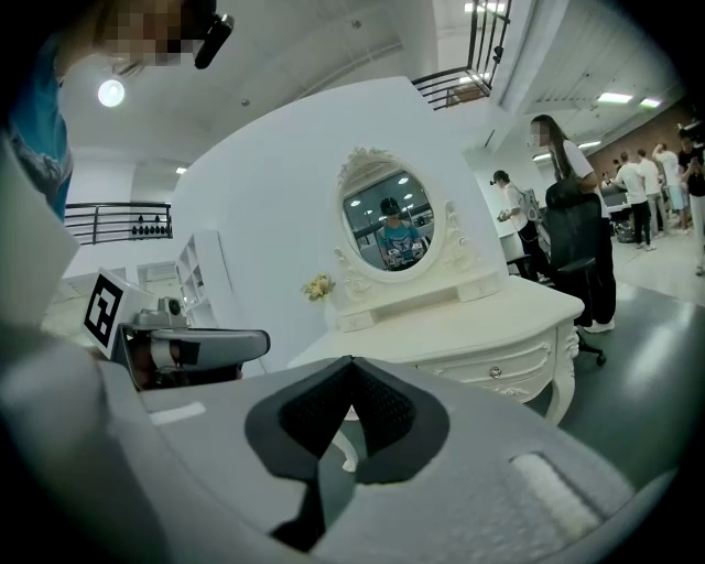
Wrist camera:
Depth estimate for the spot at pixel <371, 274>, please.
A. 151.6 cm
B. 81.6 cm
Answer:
B
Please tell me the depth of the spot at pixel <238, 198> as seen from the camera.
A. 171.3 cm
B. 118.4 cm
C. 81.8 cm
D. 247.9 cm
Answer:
B
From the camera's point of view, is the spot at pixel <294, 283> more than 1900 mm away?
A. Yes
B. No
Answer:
B
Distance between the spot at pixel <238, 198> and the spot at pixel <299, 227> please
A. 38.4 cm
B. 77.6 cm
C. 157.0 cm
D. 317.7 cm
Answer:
B
